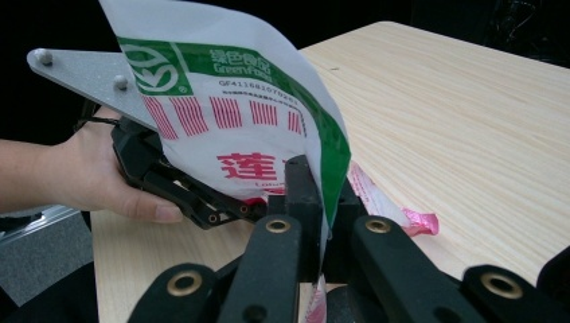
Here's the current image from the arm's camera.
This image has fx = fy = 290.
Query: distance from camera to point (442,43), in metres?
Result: 0.495 metres
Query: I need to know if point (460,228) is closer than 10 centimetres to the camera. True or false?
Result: false
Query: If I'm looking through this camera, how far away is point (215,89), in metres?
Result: 0.108 metres
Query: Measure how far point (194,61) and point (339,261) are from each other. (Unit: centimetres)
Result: 7.9 centimetres
